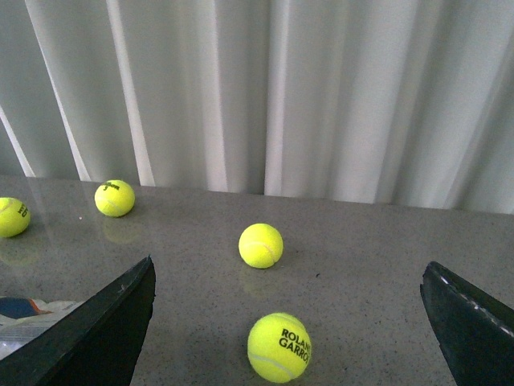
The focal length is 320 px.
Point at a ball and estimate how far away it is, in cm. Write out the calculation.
Pixel: (279, 341)
Edge pixels: (247, 347), (311, 347)
Apparent span = 311 - 247 = 64 px
Real span: about 6.4 cm
Distance = focal length * real span / apparent span = 320 * 6.4 / 64 = 32.0 cm
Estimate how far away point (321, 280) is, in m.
0.48
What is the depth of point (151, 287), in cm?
9.7
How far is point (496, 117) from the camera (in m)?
0.58
